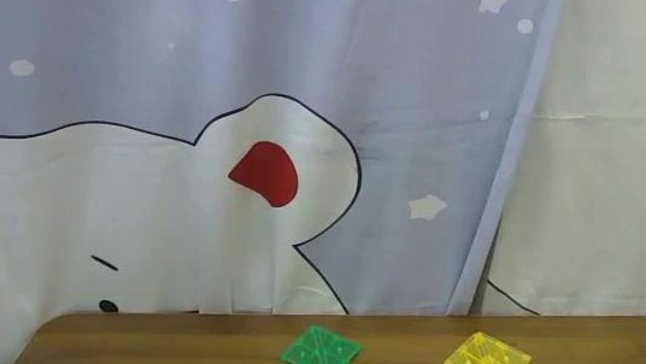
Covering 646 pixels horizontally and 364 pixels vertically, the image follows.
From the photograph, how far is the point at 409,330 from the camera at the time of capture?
779mm

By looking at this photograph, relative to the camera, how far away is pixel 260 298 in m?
0.814

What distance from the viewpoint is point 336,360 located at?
72.9 centimetres

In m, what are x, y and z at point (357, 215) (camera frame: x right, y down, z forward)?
(0.043, 0.045, 0.728)

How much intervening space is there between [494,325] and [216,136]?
0.451m

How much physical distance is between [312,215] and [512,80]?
29.1 cm

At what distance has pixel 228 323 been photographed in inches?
31.94

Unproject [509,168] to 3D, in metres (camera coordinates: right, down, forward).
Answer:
(0.207, -0.017, 0.661)

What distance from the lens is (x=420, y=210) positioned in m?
0.716

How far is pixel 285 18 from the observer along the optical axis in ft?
1.976

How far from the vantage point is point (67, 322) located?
2.728 feet

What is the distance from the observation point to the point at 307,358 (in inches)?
28.78

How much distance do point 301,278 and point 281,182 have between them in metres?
0.165

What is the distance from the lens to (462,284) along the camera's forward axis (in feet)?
2.517

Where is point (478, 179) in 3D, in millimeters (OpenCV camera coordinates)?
(182, -4, 698)
